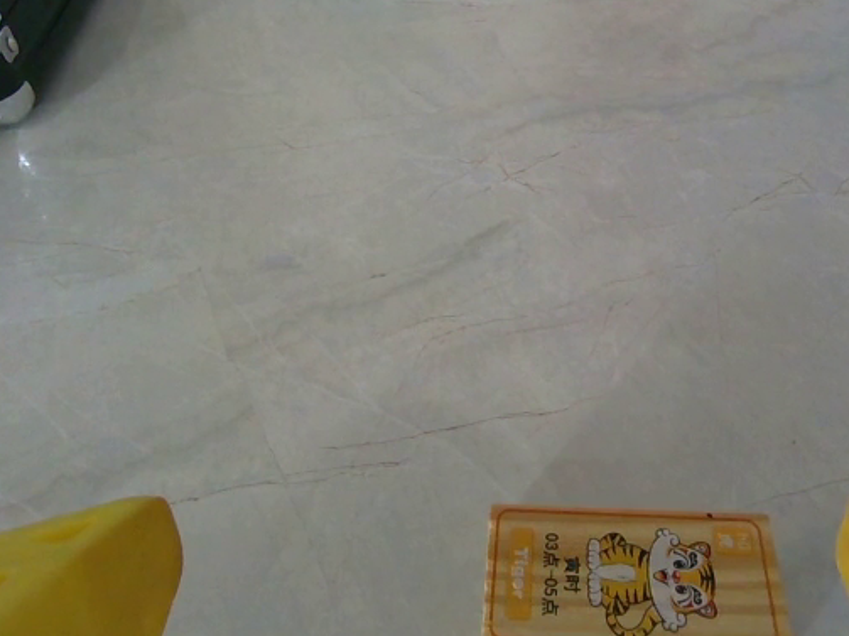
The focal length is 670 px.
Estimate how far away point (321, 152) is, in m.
0.251
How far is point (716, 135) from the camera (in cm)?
24.3
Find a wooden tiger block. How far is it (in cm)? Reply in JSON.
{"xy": [637, 608], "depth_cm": 13.3}
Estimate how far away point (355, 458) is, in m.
0.172
